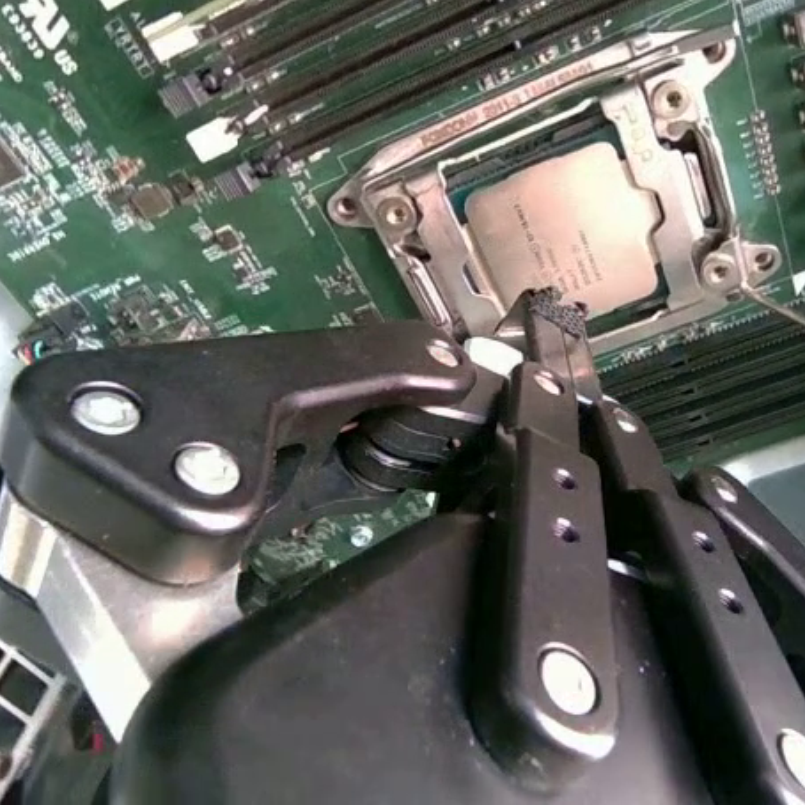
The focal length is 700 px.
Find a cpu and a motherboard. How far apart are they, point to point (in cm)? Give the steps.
Cpu: at (564, 240), depth ≈ 17.3 cm
Motherboard: at (87, 187), depth ≈ 17.4 cm
Difference in the image plane ≈ 12.0 cm
Depth difference = 17.4 - 17.3 = 0.1 cm
Distance = √(difference in the image plane² + depth difference²) = √(12.0² + 0.1²) = 12.0 cm
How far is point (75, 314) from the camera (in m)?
0.19
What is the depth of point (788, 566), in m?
0.11
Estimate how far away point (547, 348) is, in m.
0.14
